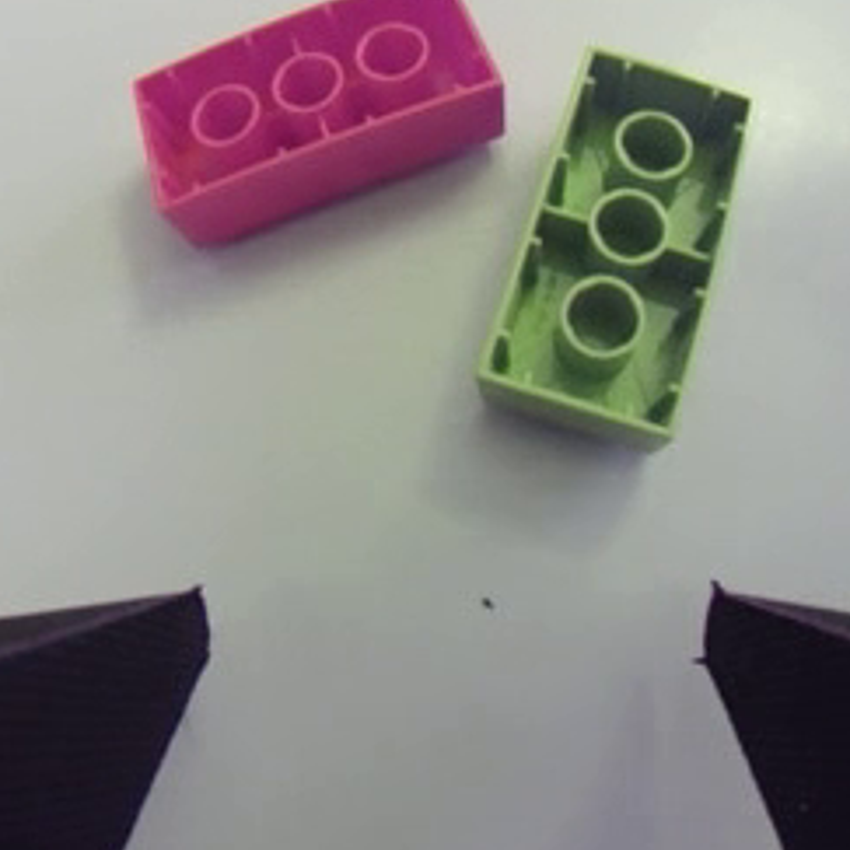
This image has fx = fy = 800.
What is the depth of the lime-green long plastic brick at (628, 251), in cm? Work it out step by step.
True span ≈ 3.1 cm
Edges: (534, 220), (713, 280)
Apparent span = √((713 − 534)² + (280 − 220)²) = 189 px
Distance = focal length × true span ÷ apparent span = 800 × 3.1 ÷ 189 = 13.1 cm
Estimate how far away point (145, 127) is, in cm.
13.1
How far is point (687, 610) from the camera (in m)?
0.13
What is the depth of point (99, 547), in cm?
14.1
